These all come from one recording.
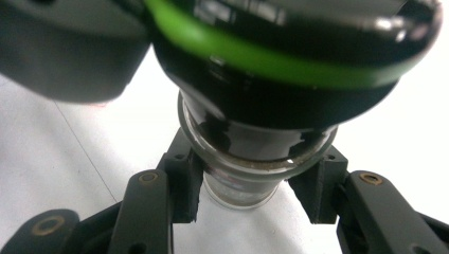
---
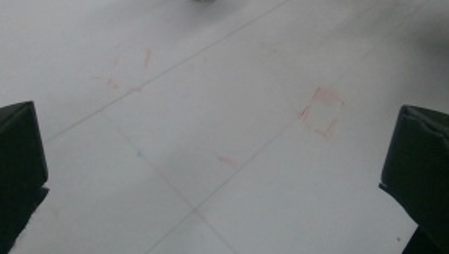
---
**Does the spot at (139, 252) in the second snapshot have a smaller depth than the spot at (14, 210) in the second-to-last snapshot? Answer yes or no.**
no

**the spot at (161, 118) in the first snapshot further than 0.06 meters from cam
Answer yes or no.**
yes

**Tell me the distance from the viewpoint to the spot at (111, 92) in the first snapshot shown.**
about 0.040 meters

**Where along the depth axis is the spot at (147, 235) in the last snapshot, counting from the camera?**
about 0.183 meters

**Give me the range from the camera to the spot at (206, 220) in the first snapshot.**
about 0.120 meters

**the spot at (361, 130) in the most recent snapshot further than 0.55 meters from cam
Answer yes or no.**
no

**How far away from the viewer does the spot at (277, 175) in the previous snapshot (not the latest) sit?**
about 0.051 meters

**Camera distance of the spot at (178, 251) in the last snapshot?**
about 0.183 meters

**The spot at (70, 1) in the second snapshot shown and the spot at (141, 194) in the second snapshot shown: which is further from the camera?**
the spot at (70, 1) in the second snapshot shown

